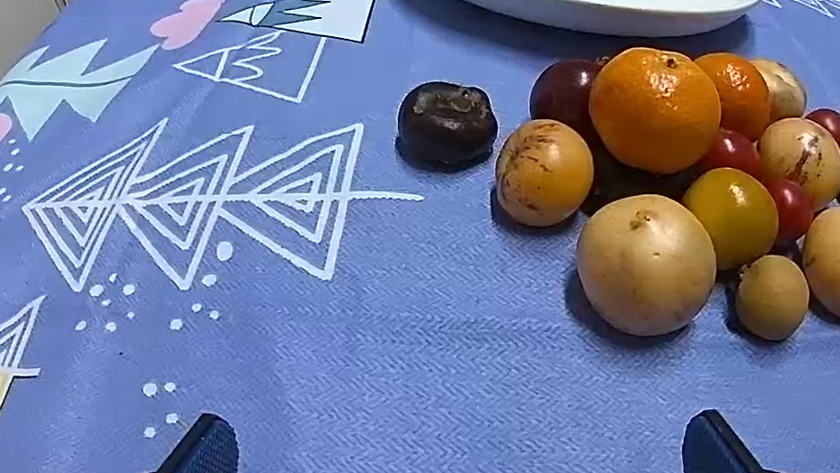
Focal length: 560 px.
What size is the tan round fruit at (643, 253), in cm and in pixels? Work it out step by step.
True size ≈ 4.3 cm
Endpoints: (629, 197), (664, 333)
Apparent size = √((664 − 629)² + (333 − 197)²) = 140 px
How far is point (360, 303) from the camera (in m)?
0.181
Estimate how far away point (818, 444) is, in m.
0.147
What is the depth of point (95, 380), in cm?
15.8
